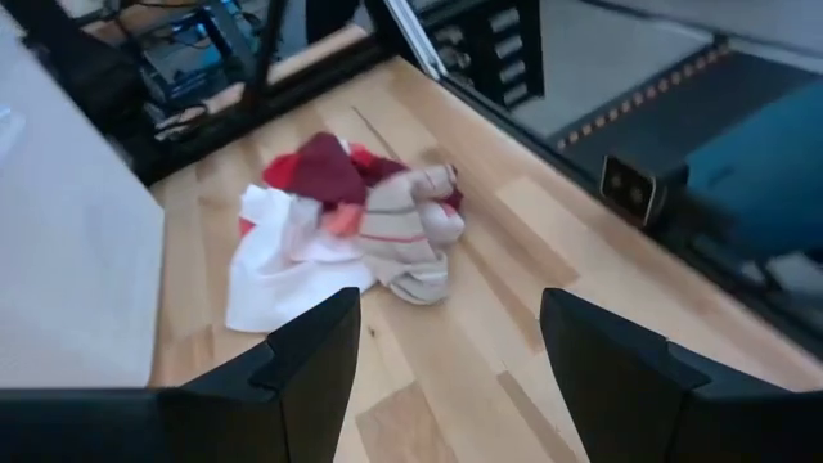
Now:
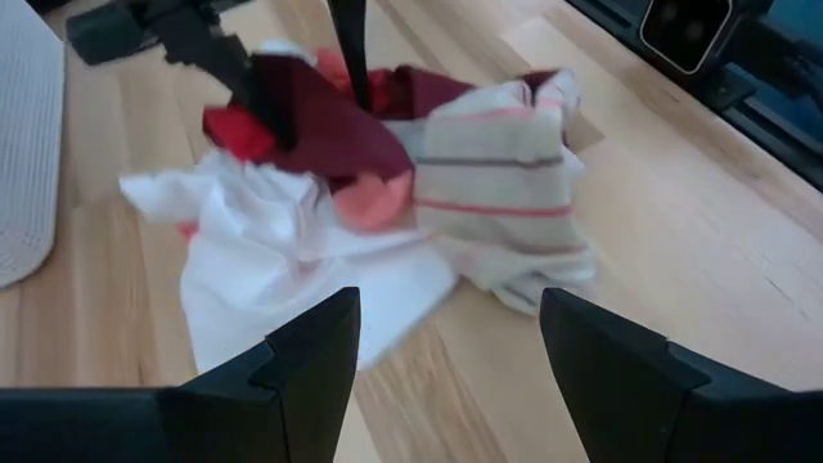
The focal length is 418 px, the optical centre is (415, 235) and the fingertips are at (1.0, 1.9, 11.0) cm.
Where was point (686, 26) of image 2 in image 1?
[630, 190]
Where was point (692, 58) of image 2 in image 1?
[641, 214]
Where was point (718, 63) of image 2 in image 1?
[660, 220]
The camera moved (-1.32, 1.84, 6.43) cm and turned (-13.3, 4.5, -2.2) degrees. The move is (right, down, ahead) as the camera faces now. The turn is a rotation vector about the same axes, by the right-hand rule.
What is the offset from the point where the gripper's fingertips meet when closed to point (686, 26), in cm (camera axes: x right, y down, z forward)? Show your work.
Same point in image 1: (630, 190)
Lens distortion: small
Without the rotation = (630, 190) rotated by (13.3, -4.5, 2.2) degrees = (603, 99)
Parallax in x = 603 - 686 = -83 px
Pixels from centre = 603 - 415 = 188 px
Depth = (focal length × move right - pixels from centre × move ahead) / parallax = (418 × (-1.32) - 188 × 6.43) / (-83) = (-551.76 - 1208.84) / (-83) = -1760.6 / (-83) = 21.2 cm
Right of the camera ≈ 13.9 cm
Down from the camera ≈ -10.8 cm
From the fingertips = (right, down, depth) - fingertips = (13.9, -10.8, 21.2) - (1.0, 1.9, 11.0) = (12.9, -12.7, 10.2) cm
Between the fingers? no
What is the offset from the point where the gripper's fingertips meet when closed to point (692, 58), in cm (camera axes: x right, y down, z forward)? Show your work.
Same point in image 1: (641, 214)
Lens distortion: small
Without the rotation = (641, 214) rotated by (13.3, -4.5, 2.2) degrees = (610, 125)
Parallax in x = 610 - 692 = -82 px
Pixels from centre = 610 - 415 = 195 px
Depth = (focal length × move right - pixels from centre × move ahead) / parallax = (418 × (-1.32) - 195 × 6.43) / (-82) = (-551.76 - 1253.85) / (-82) = -1805.61 / (-82) = 22.0 cm
Right of the camera ≈ 14.8 cm
Down from the camera ≈ -9.5 cm
From the fingertips = (right, down, depth) - fingertips = (14.8, -9.5, 22.0) - (1.0, 1.9, 11.0) = (13.8, -11.4, 11.0) cm
Between the fingers? no
